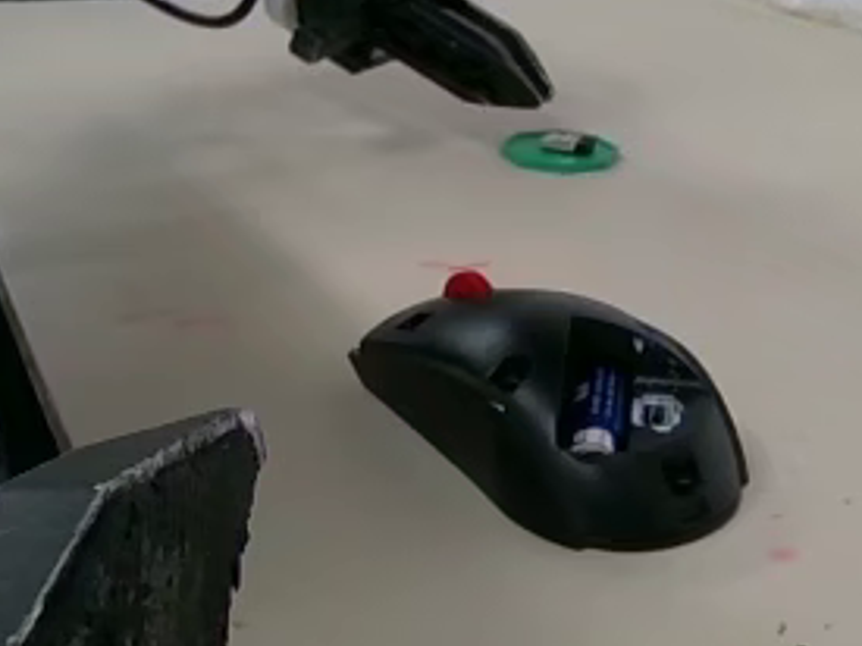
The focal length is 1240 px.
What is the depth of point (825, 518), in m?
0.277
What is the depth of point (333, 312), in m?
0.367
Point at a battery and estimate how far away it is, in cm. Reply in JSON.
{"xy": [600, 412], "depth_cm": 27.3}
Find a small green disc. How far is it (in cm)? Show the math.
Pixel: (550, 152)
Edge pixels: (503, 153), (619, 153)
Span in the image = 619 − 503 = 116 px
Real span ≈ 4.8 cm
Distance from the camera = focal length × real span ÷ span in the image = 1240 × 4.8 ÷ 116 = 51.3 cm
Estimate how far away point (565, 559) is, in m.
0.258
